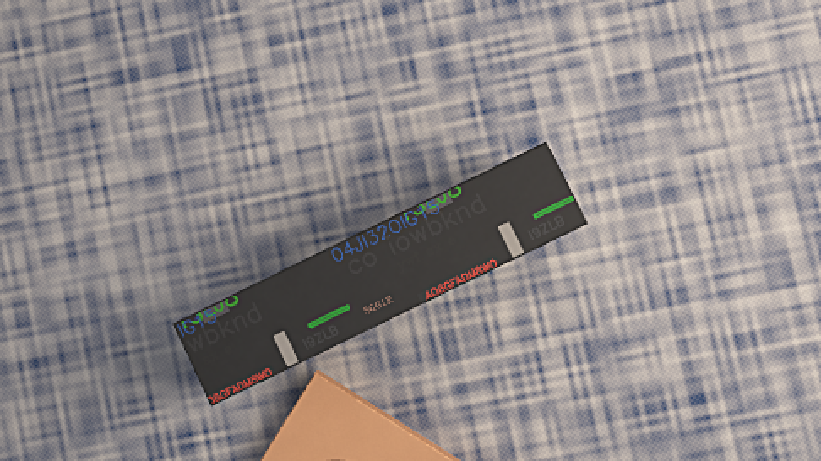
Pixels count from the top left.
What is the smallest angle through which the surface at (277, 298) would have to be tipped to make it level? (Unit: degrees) 0
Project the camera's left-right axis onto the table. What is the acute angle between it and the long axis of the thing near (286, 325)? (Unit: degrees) 26
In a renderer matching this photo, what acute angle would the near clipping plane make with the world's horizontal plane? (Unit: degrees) 3
